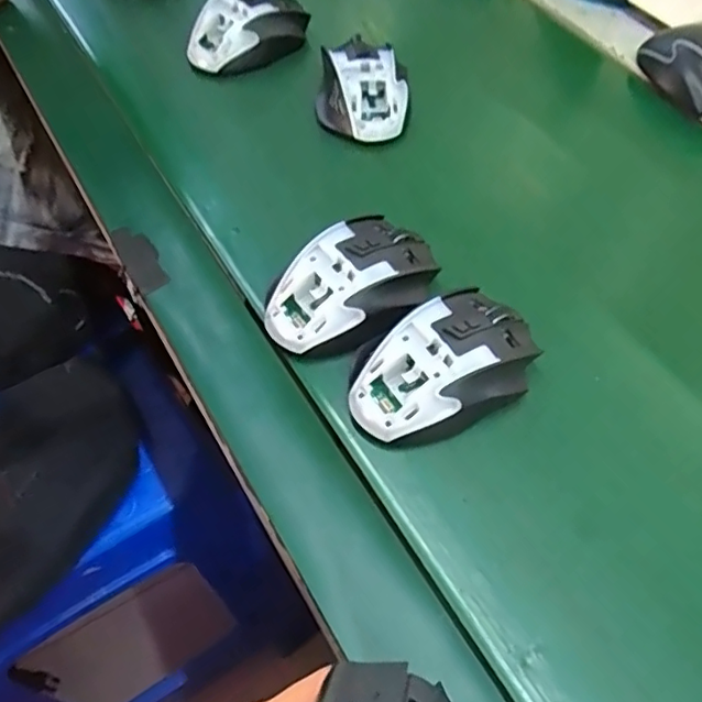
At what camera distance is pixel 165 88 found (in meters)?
0.548

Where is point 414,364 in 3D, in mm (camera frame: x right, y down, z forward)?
(35, 8, 349)

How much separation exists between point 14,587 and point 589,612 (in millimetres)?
407

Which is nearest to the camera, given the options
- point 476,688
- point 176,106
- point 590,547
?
point 476,688

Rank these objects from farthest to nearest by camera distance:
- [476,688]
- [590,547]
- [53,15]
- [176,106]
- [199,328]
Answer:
[53,15] → [176,106] → [199,328] → [590,547] → [476,688]

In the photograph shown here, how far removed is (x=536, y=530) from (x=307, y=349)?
6.30 inches

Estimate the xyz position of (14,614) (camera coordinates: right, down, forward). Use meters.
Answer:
(-0.253, 0.199, 0.481)

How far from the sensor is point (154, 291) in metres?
0.400

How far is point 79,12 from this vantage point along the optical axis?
605mm

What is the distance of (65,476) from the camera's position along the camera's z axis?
0.498 meters

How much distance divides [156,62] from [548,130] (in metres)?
0.460

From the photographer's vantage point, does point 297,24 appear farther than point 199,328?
Yes

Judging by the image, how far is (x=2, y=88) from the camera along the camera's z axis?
28.00 inches

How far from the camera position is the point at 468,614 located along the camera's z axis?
1.006 feet

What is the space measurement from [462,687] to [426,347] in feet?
0.544

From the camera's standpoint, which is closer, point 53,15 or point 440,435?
point 440,435

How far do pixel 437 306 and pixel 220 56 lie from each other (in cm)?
31.4

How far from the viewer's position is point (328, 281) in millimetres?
378

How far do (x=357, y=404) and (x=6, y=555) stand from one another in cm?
30.9

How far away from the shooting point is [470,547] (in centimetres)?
32.3

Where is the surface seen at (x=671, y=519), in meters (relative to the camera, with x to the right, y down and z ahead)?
(0.166, 0.087, 0.329)

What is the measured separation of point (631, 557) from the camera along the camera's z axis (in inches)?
12.54

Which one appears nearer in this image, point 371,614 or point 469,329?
point 371,614
